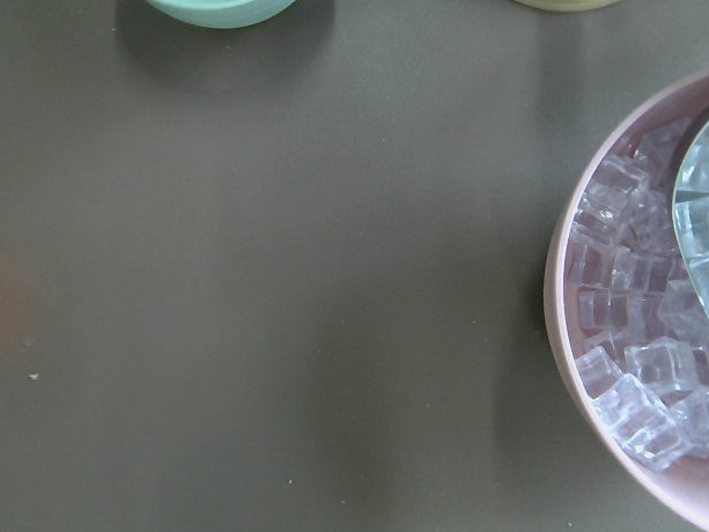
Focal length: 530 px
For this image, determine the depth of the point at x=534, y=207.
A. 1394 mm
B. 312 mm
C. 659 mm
B. 312 mm
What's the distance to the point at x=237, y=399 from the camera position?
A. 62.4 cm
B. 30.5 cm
B. 30.5 cm
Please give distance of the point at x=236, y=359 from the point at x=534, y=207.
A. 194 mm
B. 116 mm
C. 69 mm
A. 194 mm
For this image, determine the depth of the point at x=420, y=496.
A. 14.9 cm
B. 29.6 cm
B. 29.6 cm
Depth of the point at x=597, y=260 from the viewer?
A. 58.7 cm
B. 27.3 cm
B. 27.3 cm
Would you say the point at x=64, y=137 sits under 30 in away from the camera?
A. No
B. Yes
B. Yes
